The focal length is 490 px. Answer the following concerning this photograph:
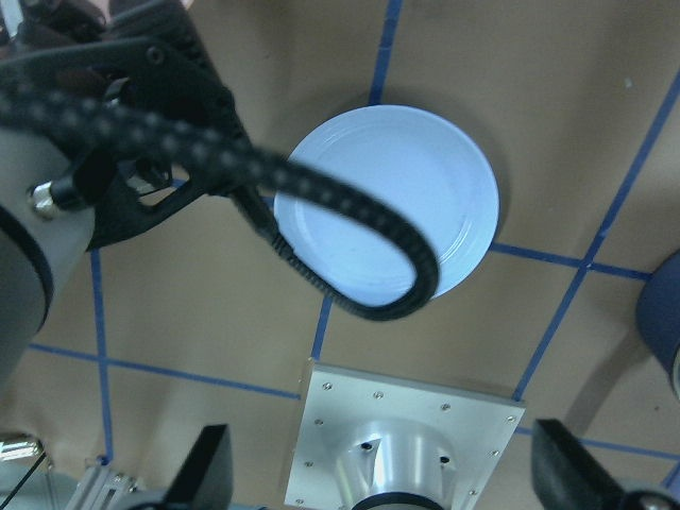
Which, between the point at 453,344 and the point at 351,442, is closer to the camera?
the point at 453,344

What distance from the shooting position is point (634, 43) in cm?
38.4

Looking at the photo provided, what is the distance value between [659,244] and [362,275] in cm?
28.4

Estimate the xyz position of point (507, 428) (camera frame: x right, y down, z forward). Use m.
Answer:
(0.197, 0.207, 0.589)

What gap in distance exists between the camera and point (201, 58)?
0.564ft

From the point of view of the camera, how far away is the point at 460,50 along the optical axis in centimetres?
39.4

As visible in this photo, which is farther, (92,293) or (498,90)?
(92,293)

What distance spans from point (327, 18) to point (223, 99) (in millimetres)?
248

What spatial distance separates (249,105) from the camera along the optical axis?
0.42 metres

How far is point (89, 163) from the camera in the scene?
0.565ft

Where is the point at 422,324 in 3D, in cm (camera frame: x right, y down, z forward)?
(8.6, 7.5, 53.1)

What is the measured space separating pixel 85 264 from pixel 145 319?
8.5cm

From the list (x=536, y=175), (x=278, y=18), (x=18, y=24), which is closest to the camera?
(x=18, y=24)

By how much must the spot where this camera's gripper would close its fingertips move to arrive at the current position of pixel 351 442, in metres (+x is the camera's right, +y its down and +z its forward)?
(-0.001, 0.169, 0.438)

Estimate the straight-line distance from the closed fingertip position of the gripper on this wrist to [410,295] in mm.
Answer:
69

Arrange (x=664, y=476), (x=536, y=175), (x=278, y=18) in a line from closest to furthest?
(x=278, y=18)
(x=536, y=175)
(x=664, y=476)

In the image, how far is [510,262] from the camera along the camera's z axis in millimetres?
488

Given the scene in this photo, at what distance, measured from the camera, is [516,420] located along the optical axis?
22.92 inches

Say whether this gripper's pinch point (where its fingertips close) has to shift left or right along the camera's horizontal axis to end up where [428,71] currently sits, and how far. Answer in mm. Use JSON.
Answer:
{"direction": "right", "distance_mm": 59}

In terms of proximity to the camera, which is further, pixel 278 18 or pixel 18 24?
pixel 278 18

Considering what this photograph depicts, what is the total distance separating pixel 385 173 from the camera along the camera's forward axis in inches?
17.47

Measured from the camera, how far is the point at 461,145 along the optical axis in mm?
415

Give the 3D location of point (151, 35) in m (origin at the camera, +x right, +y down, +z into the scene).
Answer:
(-0.064, -0.074, 0.165)

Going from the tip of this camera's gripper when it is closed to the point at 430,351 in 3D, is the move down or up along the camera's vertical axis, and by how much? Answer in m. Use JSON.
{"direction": "down", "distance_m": 0.049}

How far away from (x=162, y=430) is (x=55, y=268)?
547 millimetres

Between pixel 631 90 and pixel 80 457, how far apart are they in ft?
2.54

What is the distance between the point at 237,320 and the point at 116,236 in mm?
346
